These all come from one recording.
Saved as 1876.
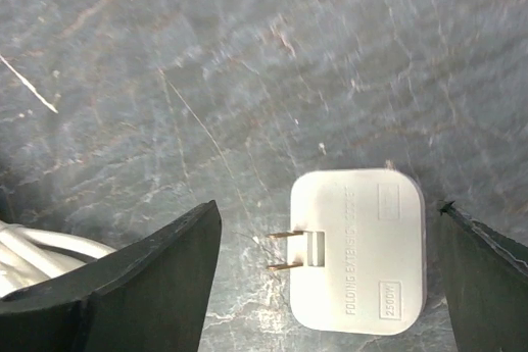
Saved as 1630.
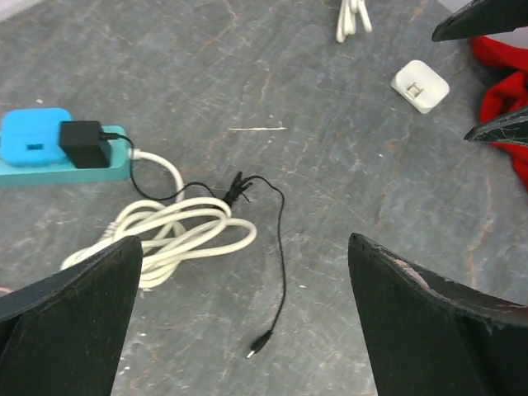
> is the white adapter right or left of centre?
right
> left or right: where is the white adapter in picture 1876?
right
